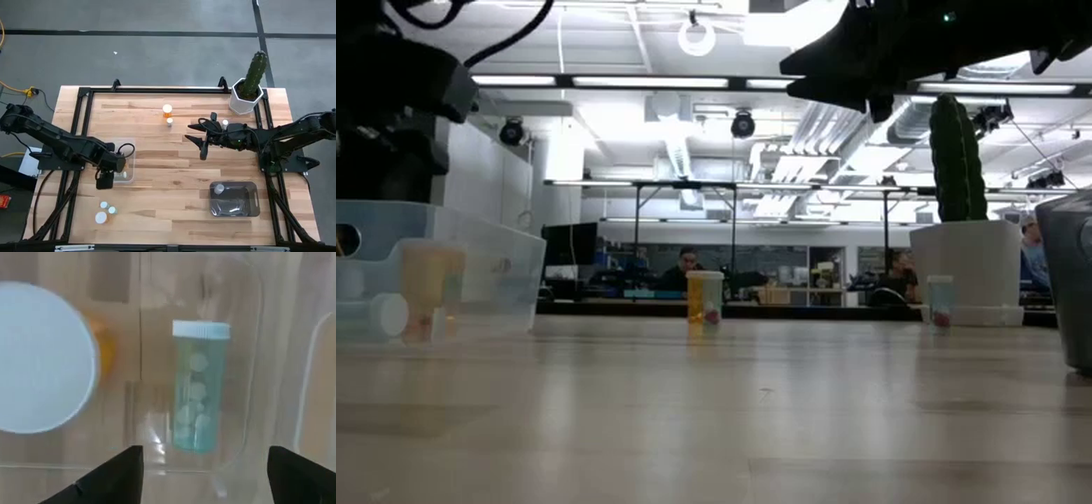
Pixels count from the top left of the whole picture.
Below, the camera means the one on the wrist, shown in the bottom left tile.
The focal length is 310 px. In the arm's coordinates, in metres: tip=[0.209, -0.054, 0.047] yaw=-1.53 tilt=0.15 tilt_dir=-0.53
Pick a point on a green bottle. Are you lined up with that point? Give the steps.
Green bottle: at (195, 385)
Spot straight below the gripper: (191, 413)
Offset right in the picture ≈ 0.003 m
Offset up in the picture ≈ 0.017 m
Picture right, in the arm's axes = (cos(yaw), sin(yaw)) = (cos(-1.53), sin(-1.53)) = (0.041, -0.999)
Picture up, in the arm's axes = (-sin(yaw), cos(yaw)) = (0.999, 0.041)
Move = offset right × picture right + offset up × picture up = 0.003 × (0.041, -0.999) + 0.017 × (0.999, 0.041) = (0.017, -0.002) m
Target = tip + move = (0.209, -0.054) + (0.017, -0.002) = (0.226, -0.056) m
Distance to move = √(0.017² + (-0.002)²) = 0.017 m
Lined up (within 0.02 m)? 0.017 < 0.02, so yes
